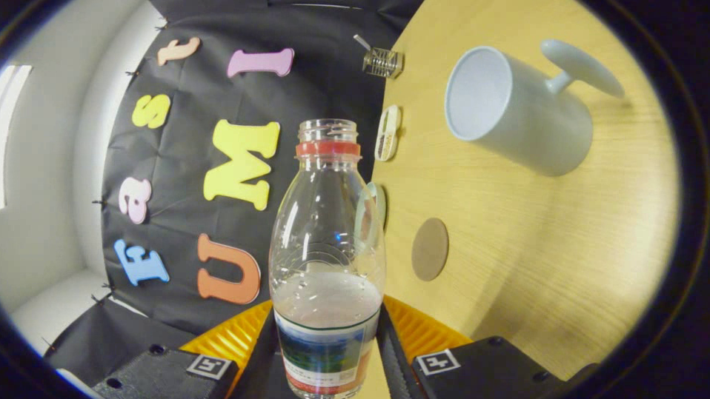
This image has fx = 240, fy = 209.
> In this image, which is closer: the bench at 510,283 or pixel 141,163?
That's the bench at 510,283.
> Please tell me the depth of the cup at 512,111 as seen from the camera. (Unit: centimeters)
Estimated at 11.0cm.
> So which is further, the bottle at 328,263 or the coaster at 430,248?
The coaster is further.
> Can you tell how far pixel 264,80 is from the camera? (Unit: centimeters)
The camera is 79.4cm from pixel 264,80.
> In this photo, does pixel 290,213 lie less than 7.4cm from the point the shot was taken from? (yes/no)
No
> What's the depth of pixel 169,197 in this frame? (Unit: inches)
I'd estimate 31.5in.
